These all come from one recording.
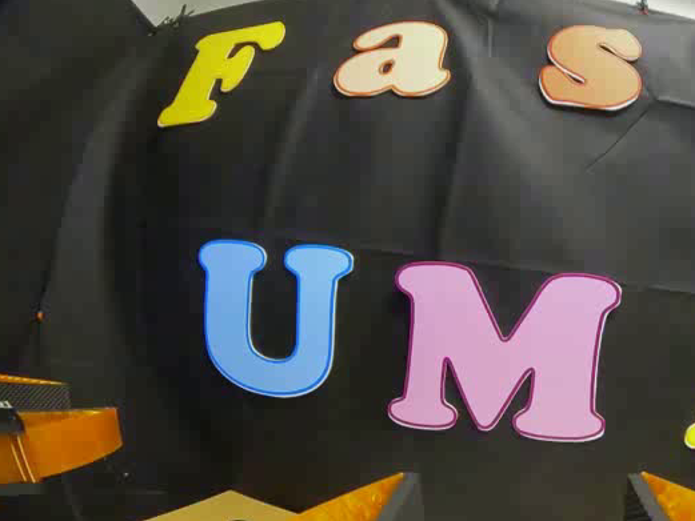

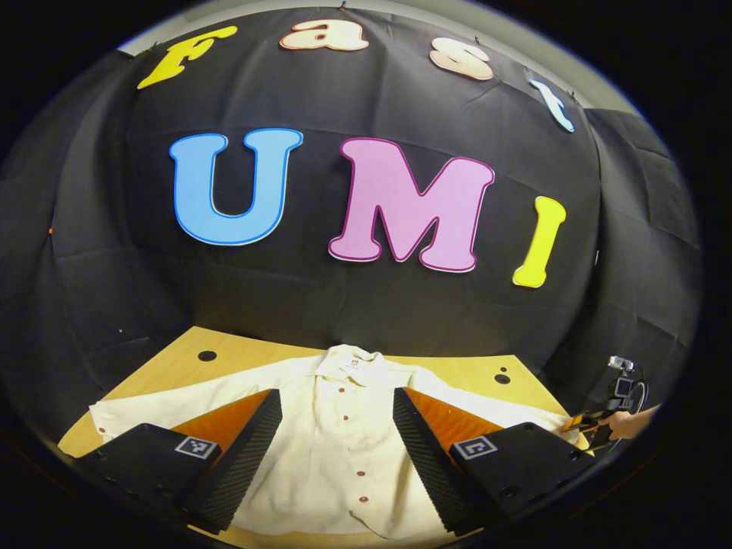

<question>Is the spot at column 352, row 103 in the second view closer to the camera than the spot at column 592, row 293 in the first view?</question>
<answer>yes</answer>
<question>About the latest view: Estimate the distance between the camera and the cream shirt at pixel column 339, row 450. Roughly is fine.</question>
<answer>~31 centimetres</answer>
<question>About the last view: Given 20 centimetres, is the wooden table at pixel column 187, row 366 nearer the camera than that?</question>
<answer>no</answer>
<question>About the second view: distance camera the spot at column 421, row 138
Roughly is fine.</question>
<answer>~45 centimetres</answer>
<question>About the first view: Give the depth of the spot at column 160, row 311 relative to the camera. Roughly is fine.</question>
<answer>~79 centimetres</answer>
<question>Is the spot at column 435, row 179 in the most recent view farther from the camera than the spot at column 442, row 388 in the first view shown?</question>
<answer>no</answer>
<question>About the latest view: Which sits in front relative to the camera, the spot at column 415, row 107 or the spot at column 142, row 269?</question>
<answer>the spot at column 415, row 107</answer>
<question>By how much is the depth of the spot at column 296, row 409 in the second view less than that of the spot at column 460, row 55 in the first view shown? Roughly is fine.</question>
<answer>35 centimetres</answer>
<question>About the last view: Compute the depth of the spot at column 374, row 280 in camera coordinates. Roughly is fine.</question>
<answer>~57 centimetres</answer>
